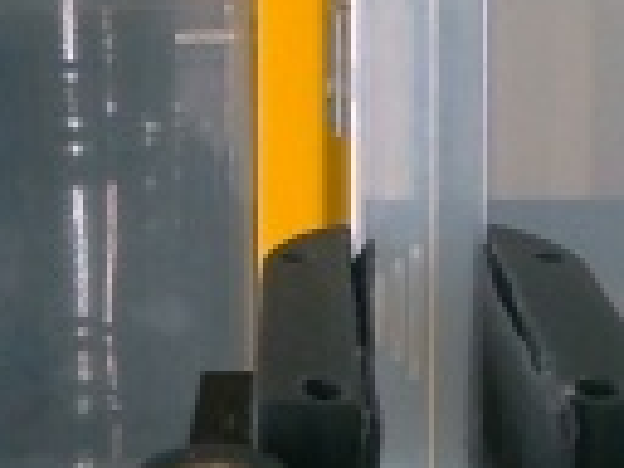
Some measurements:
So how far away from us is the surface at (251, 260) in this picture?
About 19 cm.
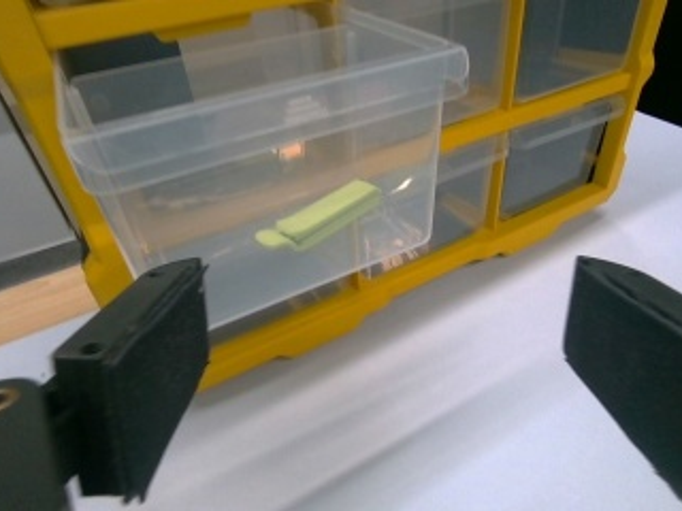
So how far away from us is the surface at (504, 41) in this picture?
About 27 cm.
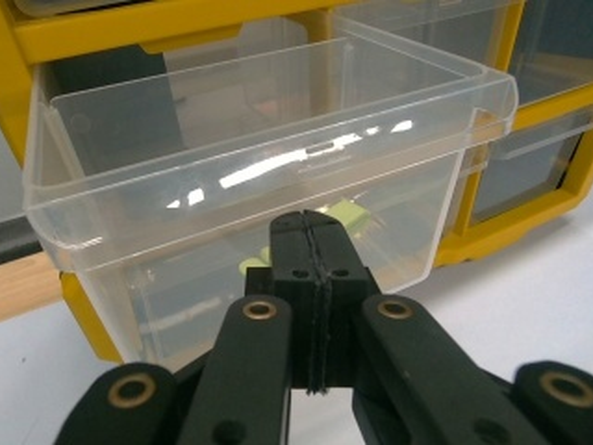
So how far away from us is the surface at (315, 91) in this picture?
About 18 cm.
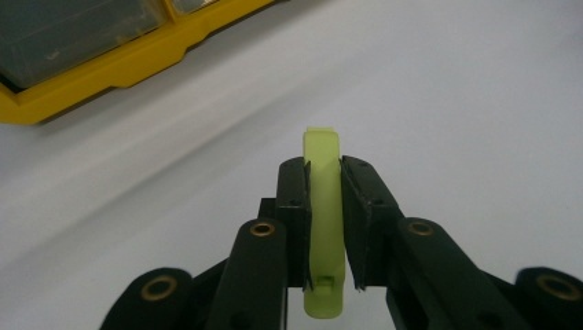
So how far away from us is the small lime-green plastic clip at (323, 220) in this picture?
About 9 cm.
